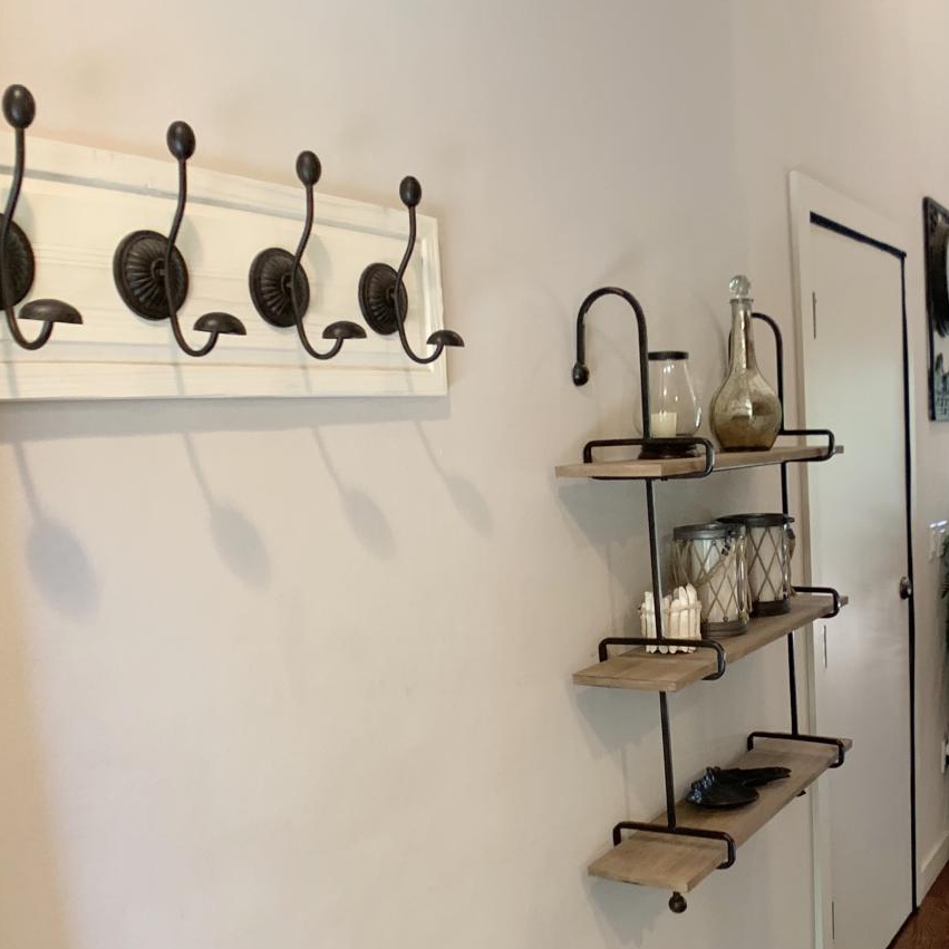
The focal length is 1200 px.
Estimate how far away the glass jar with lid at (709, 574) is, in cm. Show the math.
Edge pixels: (709, 522), (709, 633)
Actual span ≈ 18.1 cm
Span in the image = 633 − 522 = 111 px
Distance = focal length × actual span ÷ span in the image = 1200 × 18.1 ÷ 111 = 195.7 cm
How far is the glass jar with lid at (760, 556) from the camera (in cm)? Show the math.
Edge pixels: (746, 513), (778, 613)
Actual span ≈ 18.5 cm
Span in the image = √((778 − 746)² + (613 − 513)²) = 105 px
Distance = focal length × actual span ÷ span in the image = 1200 × 18.5 ÷ 105 = 211.4 cm
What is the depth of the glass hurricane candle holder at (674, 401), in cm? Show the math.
Edge pixels: (672, 350), (675, 453)
Actual span ≈ 16.0 cm
Span in the image = √((675 − 672)² + (453 − 350)²) = 103 px
Distance = focal length × actual span ÷ span in the image = 1200 × 16.0 ÷ 103 = 186.4 cm
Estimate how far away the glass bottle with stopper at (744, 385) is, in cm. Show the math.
Edge pixels: (746, 277), (745, 451)
Actual span ≈ 29.3 cm
Span in the image = √((746 − 745)² + (451 − 277)²) = 174 px
Distance = focal length × actual span ÷ span in the image = 1200 × 29.3 ÷ 174 = 202.1 cm
